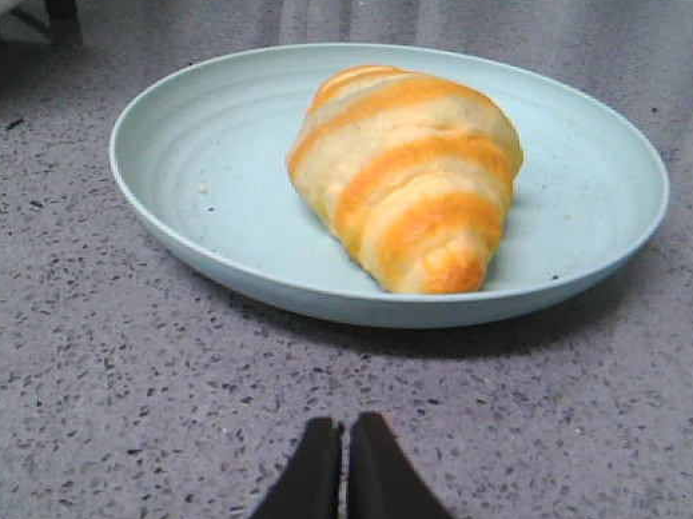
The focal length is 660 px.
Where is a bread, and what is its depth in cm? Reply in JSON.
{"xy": [405, 174], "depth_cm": 20.2}
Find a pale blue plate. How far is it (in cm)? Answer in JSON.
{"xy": [190, 140], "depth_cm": 27.2}
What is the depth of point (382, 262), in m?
0.203
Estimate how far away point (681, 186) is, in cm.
28.9
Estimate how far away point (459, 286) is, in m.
0.191
